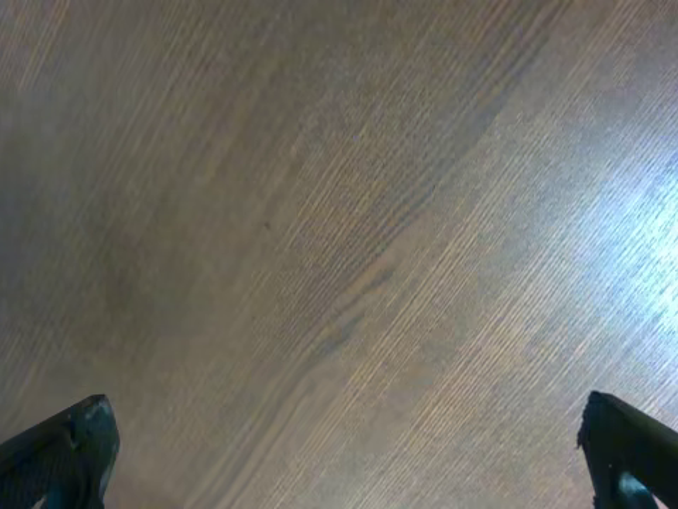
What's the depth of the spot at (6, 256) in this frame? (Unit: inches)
Roughly 12.9 inches.
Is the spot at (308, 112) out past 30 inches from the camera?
No.
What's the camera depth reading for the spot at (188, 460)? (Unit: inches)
Roughly 13.1 inches.
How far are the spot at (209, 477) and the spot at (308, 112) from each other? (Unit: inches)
Roughly 10.5 inches.
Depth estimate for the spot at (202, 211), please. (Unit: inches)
Roughly 12.1 inches.
